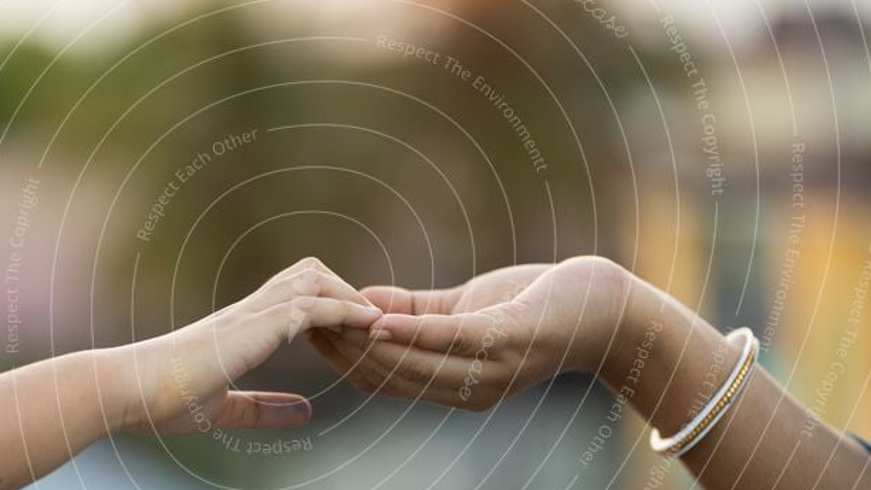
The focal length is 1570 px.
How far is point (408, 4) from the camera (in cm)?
81.4
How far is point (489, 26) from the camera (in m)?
0.880
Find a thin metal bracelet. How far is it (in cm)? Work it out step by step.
Position in the image: (713, 404)
Edge pixels: (669, 455), (759, 341)
Span in the image = sqrt((759 - 669)**2 + (455 - 341)**2) = 145 px
Physical span ~ 6.3 cm
Distance = focal length * physical span / span in the image = 1570 * 6.3 / 145 = 68.2 cm
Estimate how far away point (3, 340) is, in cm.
84.2
